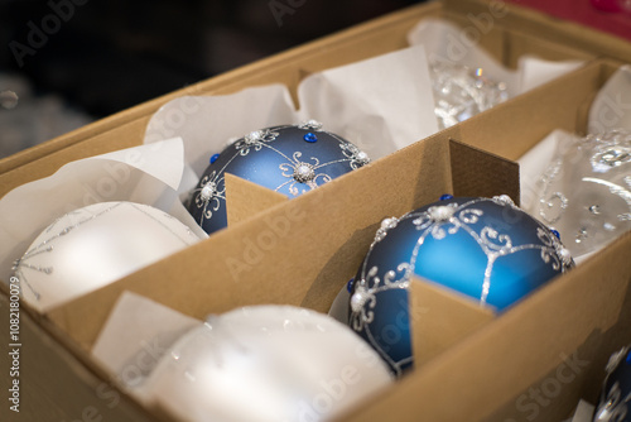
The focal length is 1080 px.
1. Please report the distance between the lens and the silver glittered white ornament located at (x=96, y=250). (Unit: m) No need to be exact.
0.41 m
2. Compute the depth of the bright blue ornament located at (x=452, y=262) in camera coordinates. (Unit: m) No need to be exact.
0.41 m
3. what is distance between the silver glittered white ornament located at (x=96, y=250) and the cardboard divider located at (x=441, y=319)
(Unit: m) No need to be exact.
0.13 m
